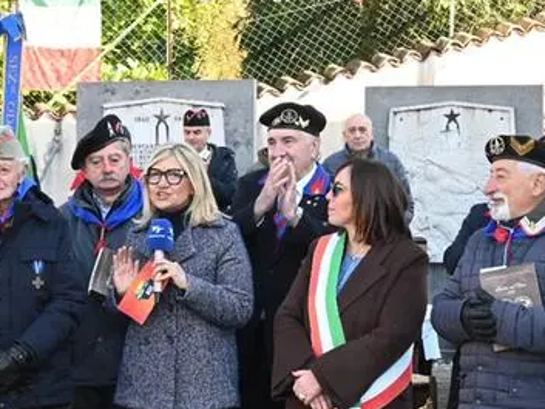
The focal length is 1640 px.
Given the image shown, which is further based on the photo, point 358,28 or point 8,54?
point 358,28

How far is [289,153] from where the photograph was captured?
6838 mm

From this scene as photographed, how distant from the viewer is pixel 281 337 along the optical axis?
592 centimetres

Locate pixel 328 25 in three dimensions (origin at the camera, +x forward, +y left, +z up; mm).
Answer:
(23748, -799, 2573)

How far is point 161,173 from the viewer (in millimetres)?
6320

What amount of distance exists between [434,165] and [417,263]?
6.68 m

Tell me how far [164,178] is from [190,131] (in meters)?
2.94

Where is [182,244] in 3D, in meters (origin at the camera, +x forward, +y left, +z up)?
(6.30, 0.34, -0.15)

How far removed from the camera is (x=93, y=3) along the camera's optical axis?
54.3 ft

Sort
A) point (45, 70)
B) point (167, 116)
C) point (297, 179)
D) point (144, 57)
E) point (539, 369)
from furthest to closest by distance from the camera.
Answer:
point (144, 57) → point (45, 70) → point (167, 116) → point (297, 179) → point (539, 369)

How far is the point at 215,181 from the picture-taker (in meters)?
9.17

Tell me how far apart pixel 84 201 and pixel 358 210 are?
1.69 meters

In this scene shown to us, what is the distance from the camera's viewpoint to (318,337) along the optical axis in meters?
5.81

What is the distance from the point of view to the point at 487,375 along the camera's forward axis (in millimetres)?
5616

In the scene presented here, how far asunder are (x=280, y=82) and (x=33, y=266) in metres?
15.4

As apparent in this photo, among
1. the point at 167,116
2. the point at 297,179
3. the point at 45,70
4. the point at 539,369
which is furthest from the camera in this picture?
the point at 45,70

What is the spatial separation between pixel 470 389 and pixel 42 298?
169cm

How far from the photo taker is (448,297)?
18.9 feet

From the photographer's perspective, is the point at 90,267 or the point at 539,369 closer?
the point at 539,369

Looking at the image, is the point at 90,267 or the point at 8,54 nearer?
the point at 90,267

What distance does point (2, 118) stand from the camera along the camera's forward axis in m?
10.1

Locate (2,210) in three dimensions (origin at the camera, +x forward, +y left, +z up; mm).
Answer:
(6327, 1040, -24)

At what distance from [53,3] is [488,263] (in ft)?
37.4
